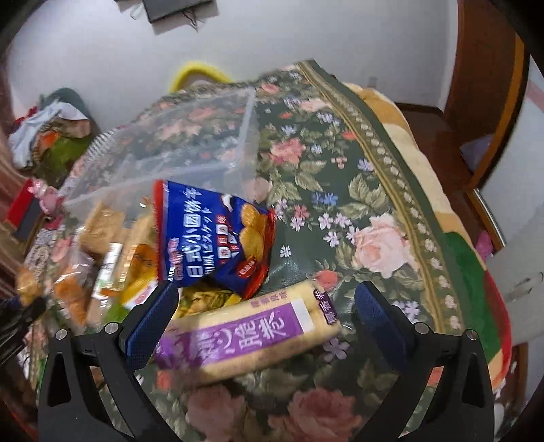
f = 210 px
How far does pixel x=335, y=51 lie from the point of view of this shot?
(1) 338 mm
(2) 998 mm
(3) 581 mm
2
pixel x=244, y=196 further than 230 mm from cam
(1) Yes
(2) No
2
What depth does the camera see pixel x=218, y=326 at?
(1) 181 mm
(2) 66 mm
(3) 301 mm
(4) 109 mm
4
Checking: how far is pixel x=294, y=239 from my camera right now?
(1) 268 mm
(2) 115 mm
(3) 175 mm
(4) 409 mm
3
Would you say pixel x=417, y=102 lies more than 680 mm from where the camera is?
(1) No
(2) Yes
2
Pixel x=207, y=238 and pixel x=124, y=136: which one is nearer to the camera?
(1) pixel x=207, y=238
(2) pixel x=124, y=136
1
